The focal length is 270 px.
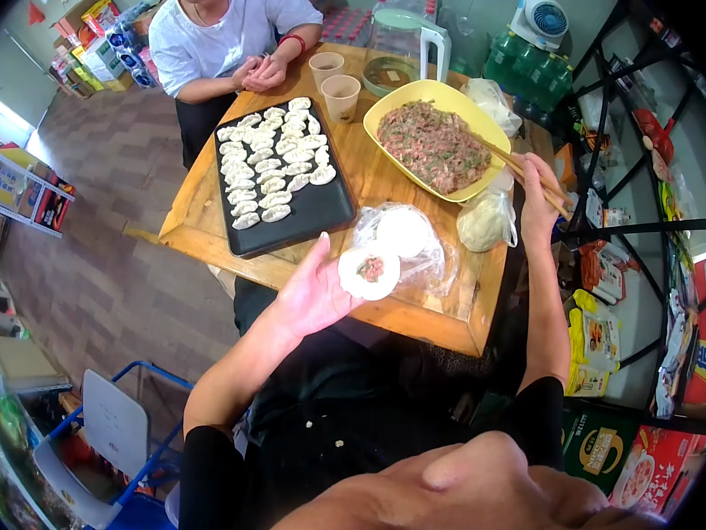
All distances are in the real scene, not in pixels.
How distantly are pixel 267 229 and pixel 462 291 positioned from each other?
14.04 inches

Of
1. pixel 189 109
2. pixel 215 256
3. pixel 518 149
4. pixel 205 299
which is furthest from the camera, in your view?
pixel 205 299

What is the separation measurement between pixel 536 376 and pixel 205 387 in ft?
1.646

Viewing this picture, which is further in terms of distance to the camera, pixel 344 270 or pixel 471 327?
pixel 471 327

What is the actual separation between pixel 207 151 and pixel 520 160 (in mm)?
584

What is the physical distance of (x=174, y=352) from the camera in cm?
97.3

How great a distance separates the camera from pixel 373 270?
1.095 feet

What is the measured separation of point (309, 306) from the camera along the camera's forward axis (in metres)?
0.317

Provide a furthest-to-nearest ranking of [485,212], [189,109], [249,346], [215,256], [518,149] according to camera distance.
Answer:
[518,149] > [189,109] > [215,256] > [485,212] > [249,346]

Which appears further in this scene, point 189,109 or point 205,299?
point 205,299

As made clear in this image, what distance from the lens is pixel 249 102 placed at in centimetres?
52.6

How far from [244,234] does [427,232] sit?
0.309 metres

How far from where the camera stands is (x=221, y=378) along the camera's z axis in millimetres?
307

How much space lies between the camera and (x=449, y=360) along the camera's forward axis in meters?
0.988

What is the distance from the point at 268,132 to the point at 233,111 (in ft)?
0.478

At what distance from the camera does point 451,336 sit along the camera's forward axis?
1.424 ft

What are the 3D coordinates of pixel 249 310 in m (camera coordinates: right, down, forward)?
(-0.177, 0.079, 0.440)

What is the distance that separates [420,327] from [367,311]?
0.305 ft

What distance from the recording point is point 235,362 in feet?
1.022

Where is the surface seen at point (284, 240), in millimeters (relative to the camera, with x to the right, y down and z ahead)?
(-117, -42, 451)

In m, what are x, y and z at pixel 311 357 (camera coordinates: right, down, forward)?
(-0.069, 0.158, 0.442)

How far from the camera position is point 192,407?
30.0 centimetres

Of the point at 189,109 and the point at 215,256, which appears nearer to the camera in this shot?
the point at 215,256
